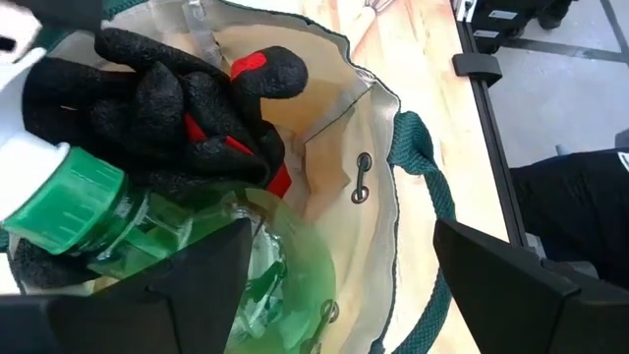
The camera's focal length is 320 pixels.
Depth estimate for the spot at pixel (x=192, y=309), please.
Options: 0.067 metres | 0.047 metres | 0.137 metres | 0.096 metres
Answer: 0.067 metres
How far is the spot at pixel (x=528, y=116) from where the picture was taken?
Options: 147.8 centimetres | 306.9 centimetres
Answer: 147.8 centimetres
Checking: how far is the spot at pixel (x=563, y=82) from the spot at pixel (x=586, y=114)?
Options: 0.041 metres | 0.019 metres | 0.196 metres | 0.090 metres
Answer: 0.196 metres
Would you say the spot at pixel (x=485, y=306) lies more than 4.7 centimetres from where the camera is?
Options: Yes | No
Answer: Yes
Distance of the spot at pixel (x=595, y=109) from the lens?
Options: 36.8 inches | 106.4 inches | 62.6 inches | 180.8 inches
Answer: 62.6 inches
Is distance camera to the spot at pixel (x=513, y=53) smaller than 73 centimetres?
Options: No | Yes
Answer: No
